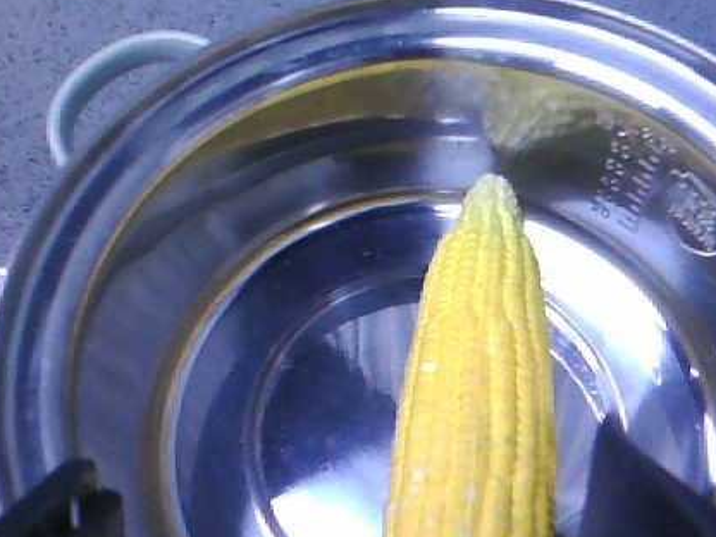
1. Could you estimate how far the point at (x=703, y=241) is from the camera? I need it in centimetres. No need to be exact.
27
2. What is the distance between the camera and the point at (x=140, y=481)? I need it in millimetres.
268
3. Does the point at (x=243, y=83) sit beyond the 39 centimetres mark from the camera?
nope
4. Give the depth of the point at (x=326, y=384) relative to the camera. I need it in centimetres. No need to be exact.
34
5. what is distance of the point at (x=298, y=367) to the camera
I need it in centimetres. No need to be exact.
34
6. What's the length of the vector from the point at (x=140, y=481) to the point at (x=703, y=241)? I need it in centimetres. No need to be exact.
19
